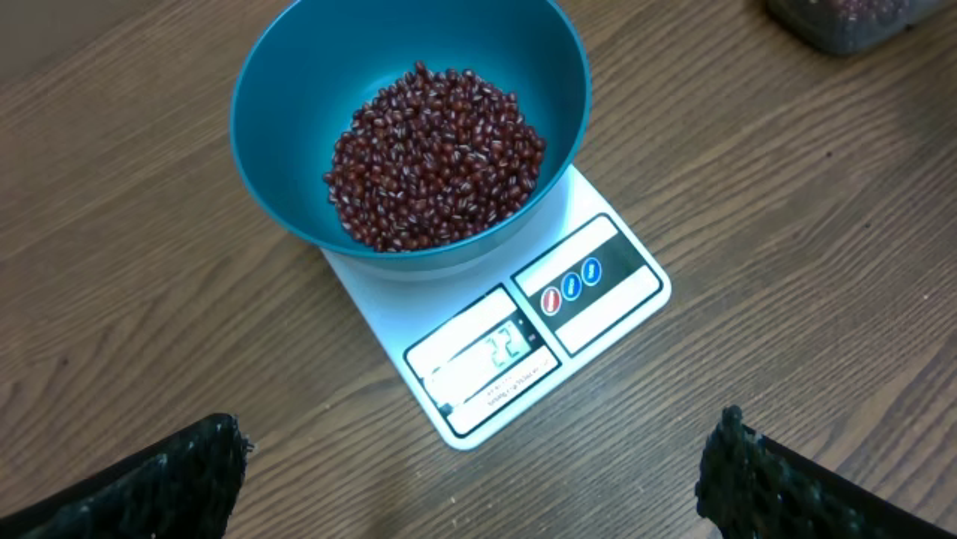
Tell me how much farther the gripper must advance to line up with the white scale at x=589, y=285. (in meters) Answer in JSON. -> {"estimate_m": 0.169}
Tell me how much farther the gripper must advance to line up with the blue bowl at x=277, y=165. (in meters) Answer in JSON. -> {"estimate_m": 0.170}
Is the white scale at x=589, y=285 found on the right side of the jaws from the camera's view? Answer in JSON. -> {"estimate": true}
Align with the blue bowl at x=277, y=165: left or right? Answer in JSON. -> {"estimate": "left"}
